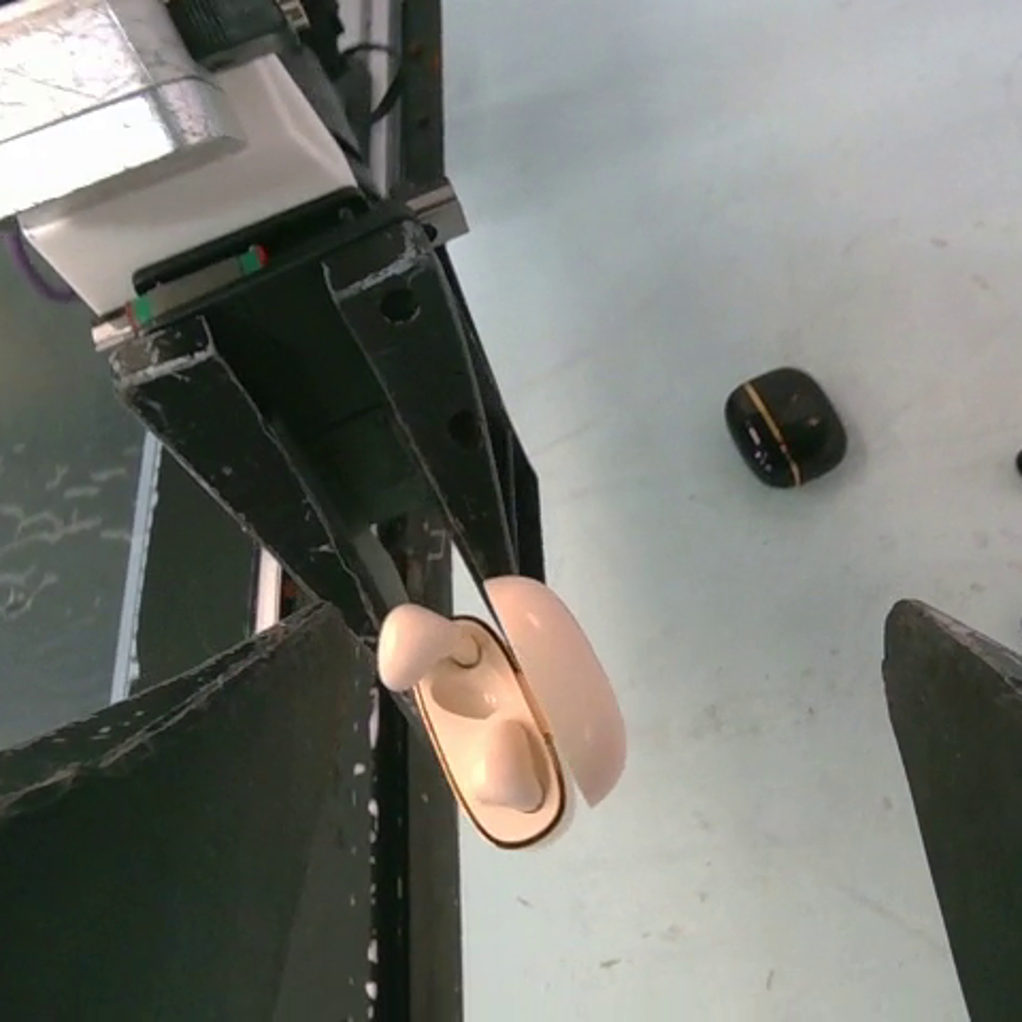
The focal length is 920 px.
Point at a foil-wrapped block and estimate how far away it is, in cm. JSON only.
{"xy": [58, 107], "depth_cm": 12.9}
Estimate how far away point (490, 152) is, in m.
0.52
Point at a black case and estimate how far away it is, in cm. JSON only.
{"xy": [784, 426], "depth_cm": 38.8}
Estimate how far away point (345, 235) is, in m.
0.18
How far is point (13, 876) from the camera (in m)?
0.07
